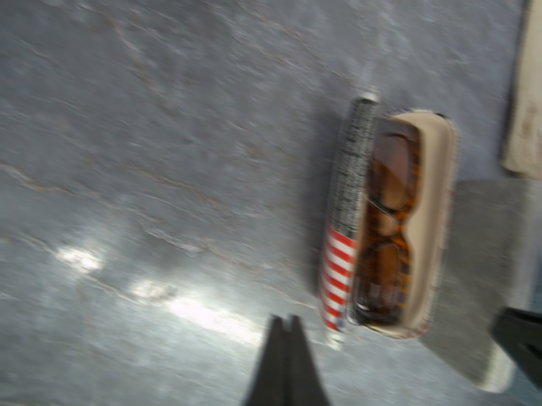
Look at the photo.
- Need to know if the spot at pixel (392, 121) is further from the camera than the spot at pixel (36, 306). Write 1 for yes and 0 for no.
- 1
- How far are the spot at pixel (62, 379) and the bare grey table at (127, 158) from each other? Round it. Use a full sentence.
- The estimated distance from the bare grey table at (127, 158) to the spot at pixel (62, 379) is 0.12 metres.
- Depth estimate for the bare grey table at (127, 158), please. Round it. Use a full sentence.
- The photo places the bare grey table at (127, 158) at a depth of 0.13 metres.
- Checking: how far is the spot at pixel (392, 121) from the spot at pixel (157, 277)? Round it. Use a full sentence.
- Taking depth into account, the spot at pixel (392, 121) and the spot at pixel (157, 277) are 0.19 metres apart.
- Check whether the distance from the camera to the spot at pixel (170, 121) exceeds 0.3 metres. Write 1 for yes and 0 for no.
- 0
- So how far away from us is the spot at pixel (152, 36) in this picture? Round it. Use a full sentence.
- The spot at pixel (152, 36) lies at roughly 0.13 metres from the camera.
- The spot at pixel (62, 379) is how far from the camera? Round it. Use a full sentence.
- The range from the camera to the spot at pixel (62, 379) is 0.14 metres.
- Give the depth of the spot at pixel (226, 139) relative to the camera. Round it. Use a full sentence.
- The spot at pixel (226, 139) is at a depth of 0.15 metres.
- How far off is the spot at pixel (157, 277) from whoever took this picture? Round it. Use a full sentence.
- The distance between the lens and the spot at pixel (157, 277) is 0.15 metres.
